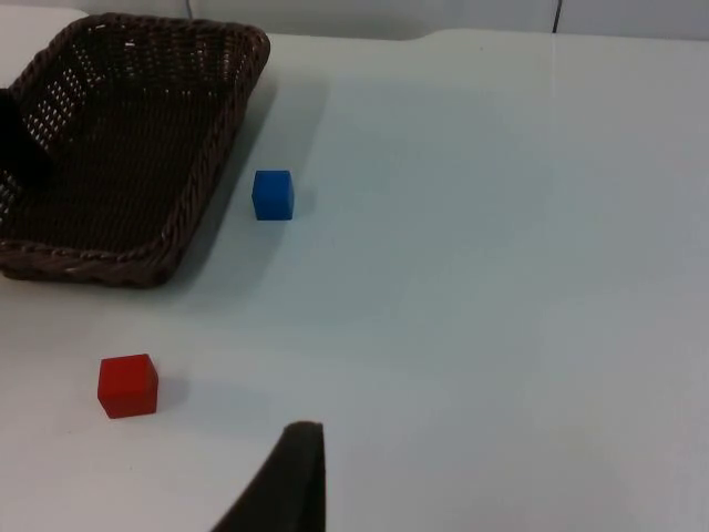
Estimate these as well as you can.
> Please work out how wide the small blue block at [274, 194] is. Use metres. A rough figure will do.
Approx. 0.03 m.
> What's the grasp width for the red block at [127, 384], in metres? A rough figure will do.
Approx. 0.04 m.
